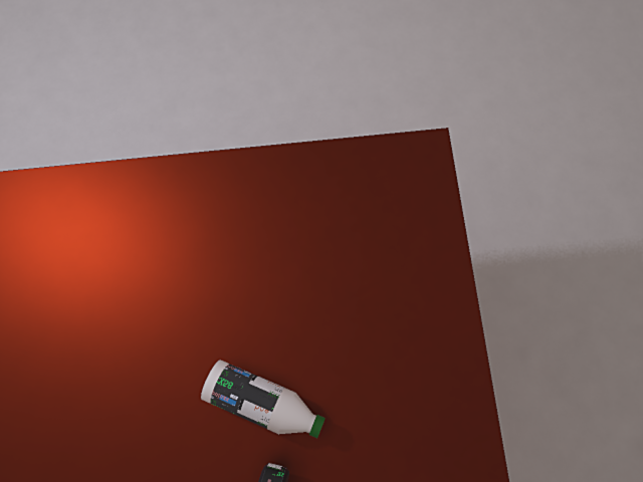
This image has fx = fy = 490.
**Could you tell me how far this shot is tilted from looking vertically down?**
16 degrees.

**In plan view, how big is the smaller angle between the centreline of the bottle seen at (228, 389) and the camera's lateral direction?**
22 degrees.

